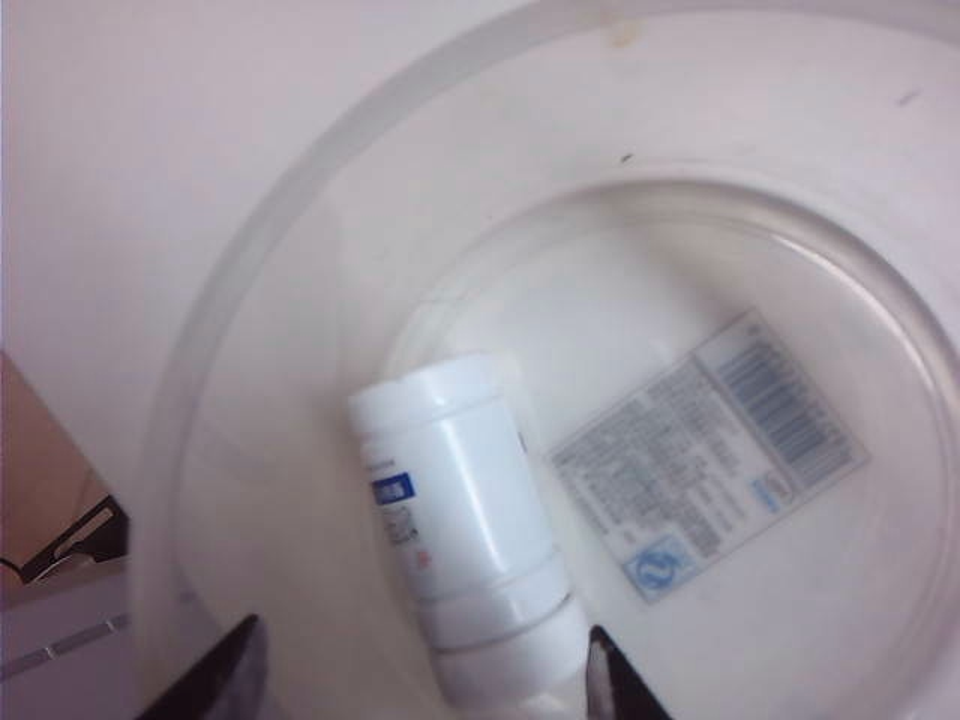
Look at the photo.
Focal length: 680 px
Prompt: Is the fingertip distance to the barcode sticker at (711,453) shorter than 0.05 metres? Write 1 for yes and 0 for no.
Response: 0

